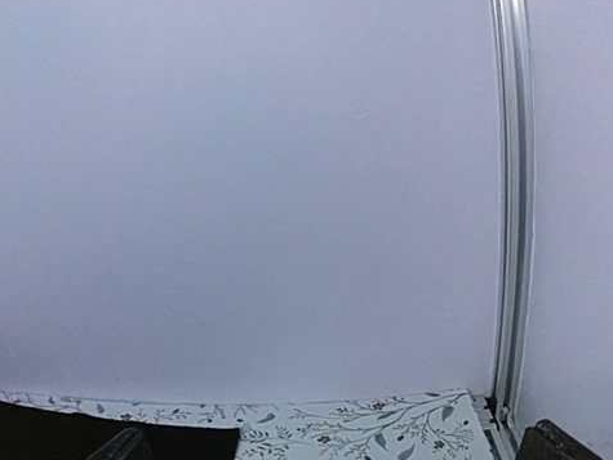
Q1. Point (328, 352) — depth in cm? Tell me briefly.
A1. The range from the camera to point (328, 352) is 55.7 centimeters.

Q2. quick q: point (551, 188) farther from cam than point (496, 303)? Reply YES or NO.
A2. NO.

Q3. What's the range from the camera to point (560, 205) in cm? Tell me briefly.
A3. Seen from the camera, point (560, 205) lies at a depth of 38.1 centimeters.

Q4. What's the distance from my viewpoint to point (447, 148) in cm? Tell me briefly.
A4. The estimated depth of point (447, 148) from the camera is 47.2 centimeters.

